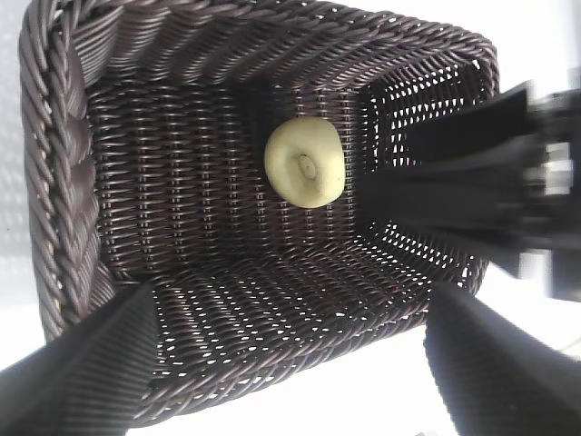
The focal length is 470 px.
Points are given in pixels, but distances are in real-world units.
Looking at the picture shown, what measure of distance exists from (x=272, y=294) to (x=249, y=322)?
32mm

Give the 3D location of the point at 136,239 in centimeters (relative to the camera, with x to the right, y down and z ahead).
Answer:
(-9.7, 2.1, 28.7)

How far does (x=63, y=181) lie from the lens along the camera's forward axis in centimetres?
17.7

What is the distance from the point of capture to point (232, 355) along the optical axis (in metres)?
0.23

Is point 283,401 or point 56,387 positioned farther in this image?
point 283,401

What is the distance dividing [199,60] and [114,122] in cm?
6.4

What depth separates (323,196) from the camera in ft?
1.04

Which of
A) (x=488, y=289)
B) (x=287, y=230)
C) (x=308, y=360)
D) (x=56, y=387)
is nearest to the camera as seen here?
(x=56, y=387)

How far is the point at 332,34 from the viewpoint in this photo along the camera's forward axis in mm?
233

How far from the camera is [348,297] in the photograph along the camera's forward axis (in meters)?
0.30

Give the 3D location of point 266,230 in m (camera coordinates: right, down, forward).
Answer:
(-0.021, 0.018, 0.335)

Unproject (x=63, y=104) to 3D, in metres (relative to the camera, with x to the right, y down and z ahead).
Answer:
(-0.086, -0.037, 0.174)

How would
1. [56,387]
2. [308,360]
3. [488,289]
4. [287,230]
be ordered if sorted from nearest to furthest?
1. [56,387]
2. [308,360]
3. [287,230]
4. [488,289]

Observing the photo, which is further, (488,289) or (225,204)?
(488,289)

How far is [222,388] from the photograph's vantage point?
221 millimetres

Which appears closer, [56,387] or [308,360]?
[56,387]

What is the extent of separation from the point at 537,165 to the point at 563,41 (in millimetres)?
487

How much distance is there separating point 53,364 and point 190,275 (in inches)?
8.88

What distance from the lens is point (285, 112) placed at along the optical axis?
0.33 m

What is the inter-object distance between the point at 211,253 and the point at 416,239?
6.06 inches

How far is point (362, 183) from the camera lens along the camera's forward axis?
37.9 centimetres

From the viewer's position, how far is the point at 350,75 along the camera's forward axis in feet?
1.05

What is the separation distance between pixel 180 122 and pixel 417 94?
16.8 centimetres
